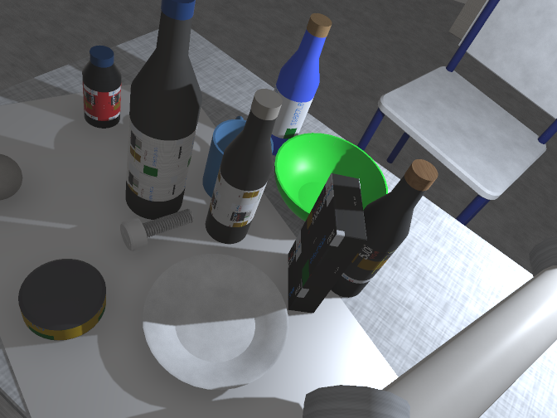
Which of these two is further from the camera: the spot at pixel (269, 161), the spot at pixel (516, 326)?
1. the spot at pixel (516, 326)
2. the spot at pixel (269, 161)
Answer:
2.
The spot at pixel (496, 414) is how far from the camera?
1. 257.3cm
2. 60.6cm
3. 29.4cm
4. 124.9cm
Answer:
2.
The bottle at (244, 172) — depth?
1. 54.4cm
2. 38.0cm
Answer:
1.
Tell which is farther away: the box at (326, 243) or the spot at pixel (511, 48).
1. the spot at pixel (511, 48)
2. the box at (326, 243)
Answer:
1.
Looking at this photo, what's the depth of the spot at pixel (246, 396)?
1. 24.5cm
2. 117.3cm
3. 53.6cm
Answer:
3.
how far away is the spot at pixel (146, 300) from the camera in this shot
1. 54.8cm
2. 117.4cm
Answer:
1.
